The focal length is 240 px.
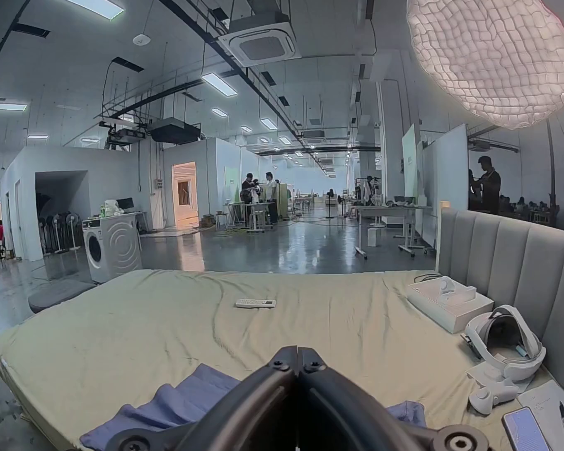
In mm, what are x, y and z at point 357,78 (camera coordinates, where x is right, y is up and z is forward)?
(2192, 4517, 6104)

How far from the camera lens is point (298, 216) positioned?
702.7 centimetres

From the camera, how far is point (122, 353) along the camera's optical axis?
1.763 ft

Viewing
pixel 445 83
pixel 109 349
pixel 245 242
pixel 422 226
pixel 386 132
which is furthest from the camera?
pixel 386 132

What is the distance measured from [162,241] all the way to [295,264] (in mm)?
4005

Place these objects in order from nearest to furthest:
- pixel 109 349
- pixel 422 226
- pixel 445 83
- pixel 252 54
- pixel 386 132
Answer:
pixel 109 349 < pixel 445 83 < pixel 252 54 < pixel 422 226 < pixel 386 132

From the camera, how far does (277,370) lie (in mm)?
80

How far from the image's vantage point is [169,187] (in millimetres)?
7568

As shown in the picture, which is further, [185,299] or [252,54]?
[252,54]

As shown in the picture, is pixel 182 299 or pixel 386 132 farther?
pixel 386 132

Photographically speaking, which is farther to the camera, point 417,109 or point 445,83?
point 417,109

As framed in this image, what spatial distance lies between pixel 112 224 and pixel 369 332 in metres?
2.97

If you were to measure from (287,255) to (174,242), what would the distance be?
10.504ft

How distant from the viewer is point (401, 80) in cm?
522.5

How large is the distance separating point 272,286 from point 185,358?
1.953 feet

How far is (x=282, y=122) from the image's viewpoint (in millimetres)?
7458

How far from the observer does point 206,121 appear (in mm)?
7517

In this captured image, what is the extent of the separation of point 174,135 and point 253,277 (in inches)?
282.50

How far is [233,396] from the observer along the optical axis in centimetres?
6.4

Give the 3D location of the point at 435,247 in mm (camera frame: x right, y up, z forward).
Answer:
(2453, -308, 3250)

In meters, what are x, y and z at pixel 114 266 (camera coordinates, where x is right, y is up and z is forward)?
(-2.069, -0.445, 2.416)

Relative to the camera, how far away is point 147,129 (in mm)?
6132

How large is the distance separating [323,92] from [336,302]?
7964 mm
